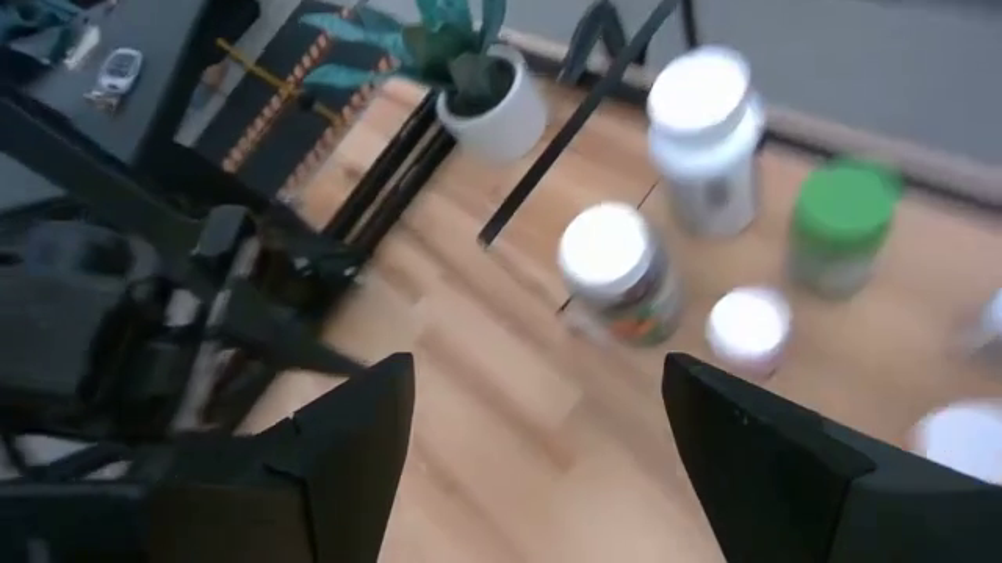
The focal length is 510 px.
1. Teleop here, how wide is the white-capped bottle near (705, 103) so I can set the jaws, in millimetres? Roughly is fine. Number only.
64
